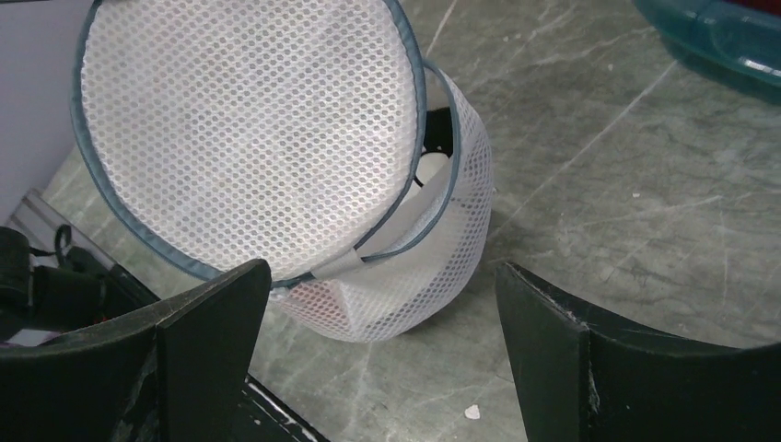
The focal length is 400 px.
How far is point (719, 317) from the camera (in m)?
0.228
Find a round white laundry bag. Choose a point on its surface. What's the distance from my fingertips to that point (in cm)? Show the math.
Where the fingertips would meet: at (382, 269), depth ≈ 14.9 cm
Round white laundry bag: at (250, 112), depth ≈ 18.9 cm
Forward = object depth - fingertip depth = 18.9 - 14.9 = 4.0 cm
Right of the fingertips ≈ -6.4 cm
Down from the fingertips ≈ -6.9 cm
Total distance = sqrt(forward^2 + right^2 + down^2) = sqrt(4.0^2 + (-6.4)^2 + (-6.9)^2) = 10.2 cm
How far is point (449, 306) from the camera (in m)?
0.292
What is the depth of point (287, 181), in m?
0.190
